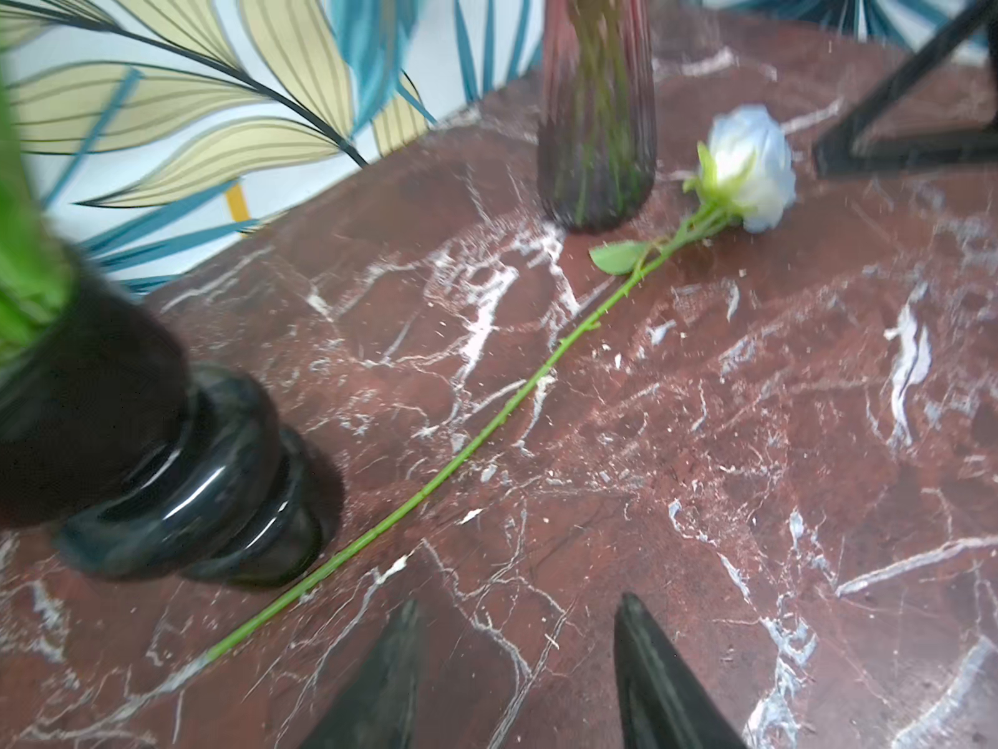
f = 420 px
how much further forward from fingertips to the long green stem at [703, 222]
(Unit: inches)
11.7 inches or so.

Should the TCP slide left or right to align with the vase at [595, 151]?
My answer: right.

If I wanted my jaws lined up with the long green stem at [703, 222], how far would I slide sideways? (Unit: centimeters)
Around 15.3 centimeters right.

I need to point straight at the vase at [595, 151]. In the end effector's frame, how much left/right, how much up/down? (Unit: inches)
Move the gripper 2.3 inches right and 3.3 inches up.

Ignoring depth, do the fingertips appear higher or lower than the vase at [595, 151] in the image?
The fingertips are lower in the image.

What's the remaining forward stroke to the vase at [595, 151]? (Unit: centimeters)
Around 29.6 centimeters forward.

